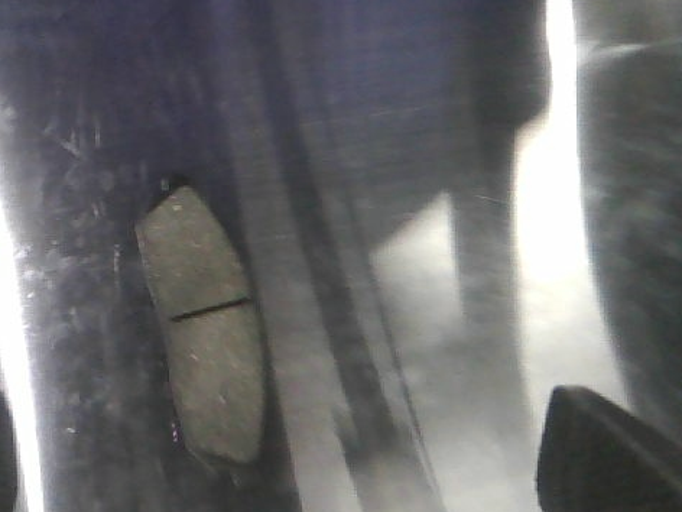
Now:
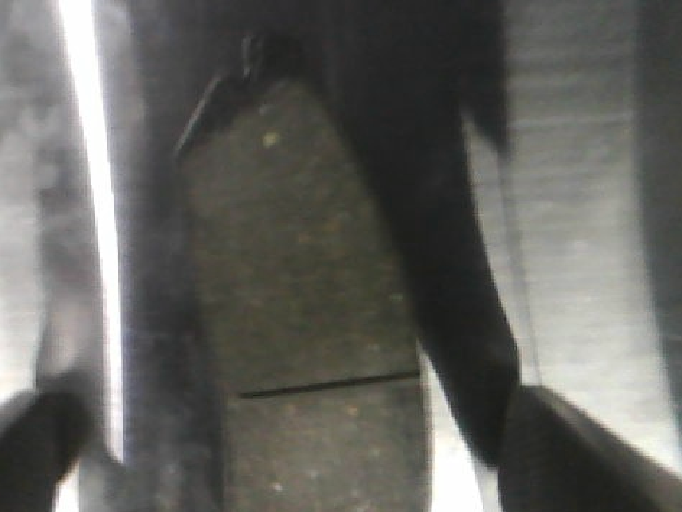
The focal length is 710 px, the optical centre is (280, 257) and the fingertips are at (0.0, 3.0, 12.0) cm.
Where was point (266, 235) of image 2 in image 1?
[178, 245]
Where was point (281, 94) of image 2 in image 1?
[179, 191]
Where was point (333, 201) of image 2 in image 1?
[204, 229]
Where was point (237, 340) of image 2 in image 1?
[170, 291]
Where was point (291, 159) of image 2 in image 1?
[185, 215]
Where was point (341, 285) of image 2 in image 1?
[211, 262]
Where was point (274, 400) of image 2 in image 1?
[188, 317]
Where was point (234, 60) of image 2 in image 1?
[158, 186]
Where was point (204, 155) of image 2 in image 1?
[150, 217]
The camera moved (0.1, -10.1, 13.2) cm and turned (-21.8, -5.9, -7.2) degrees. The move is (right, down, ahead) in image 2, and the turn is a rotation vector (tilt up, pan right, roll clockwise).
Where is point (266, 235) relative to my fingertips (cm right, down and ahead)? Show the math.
Match in image 1: (178, 245)
Lens distortion: small
Without the rotation = (178, 245) rotated by (21.8, 5.9, 7.2) degrees = (267, -48)
Disparity in y = -48 - 235 = -283 px
Pixels from centre = -48 - 257 = -305 px
Depth = (focal length * move down - pixels from centre * move ahead) / disparity = (710 * (-10.1) - (-305) * 13.2) / (-283) = (-7171 - (-4026)) / (-283) = -3145 / (-283) = 11.1 cm
Right of the camera = (x - centre x) * depth / focal length = (266 - 280) * 11.1 / 710 = -0.2 cm
Down from the camera = (y - centre y) * depth / focal length = (235 - 257) * 11.1 / 710 = -0.3 cm
Offset = (right, down, depth) - fingertips = (-0.2, -0.3, 11.1) - (0.0, 3.0, 12.0) = (-0.2, -3.3, -0.9) cm
Would the fingertips close on that exact spot? no
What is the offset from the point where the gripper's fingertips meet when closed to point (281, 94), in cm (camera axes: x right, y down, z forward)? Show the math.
Match in image 1: (179, 191)
Lens distortion: small
Without the rotation = (179, 191) rotated by (21.8, 5.9, 7.2) degrees = (274, -113)
Disparity in y = -113 - 94 = -207 px
Pixels from centre = -113 - 257 = -370 px
Depth = (focal length * move down - pixels from centre * move ahead) / disparity = (710 * (-10.1) - (-370) * 13.2) / (-207) = (-7171 - (-4884)) / (-207) = -2287 / (-207) = 11.0 cm
Right of the camera = (x - centre x) * depth / focal length = (281 - 280) * 11.0 / 710 = 0.0 cm
Down from the camera = (y - centre y) * depth / focal length = (94 - 257) * 11.0 / 710 = -2.5 cm
Offset = (right, down, depth) - fingertips = (0.0, -2.5, 11.0) - (0.0, 3.0, 12.0) = (0.0, -5.5, -1.0) cm
Would the fingertips close on that exact spot? no
